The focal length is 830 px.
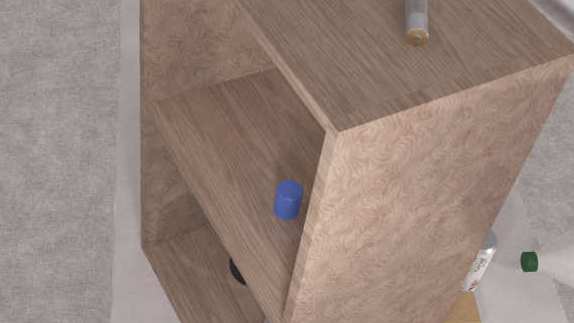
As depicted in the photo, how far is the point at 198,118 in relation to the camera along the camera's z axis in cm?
100.3

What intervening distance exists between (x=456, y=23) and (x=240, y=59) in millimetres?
395

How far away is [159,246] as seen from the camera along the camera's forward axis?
4.075 feet

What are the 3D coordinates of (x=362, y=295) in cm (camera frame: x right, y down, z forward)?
(7.6, 13.5, 83.7)

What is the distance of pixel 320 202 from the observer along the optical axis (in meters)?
0.656

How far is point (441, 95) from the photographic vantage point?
0.633 meters

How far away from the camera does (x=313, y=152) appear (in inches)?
38.97

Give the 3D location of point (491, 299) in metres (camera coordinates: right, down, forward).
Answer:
(0.313, 0.212, 1.267)

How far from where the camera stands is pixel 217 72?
3.383 ft

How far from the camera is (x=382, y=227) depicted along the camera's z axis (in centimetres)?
74.5

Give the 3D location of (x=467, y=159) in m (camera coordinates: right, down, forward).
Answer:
(0.160, -0.001, 0.733)

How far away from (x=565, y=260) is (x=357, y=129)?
2.352 feet

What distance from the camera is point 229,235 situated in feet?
2.944

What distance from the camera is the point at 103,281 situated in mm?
2213
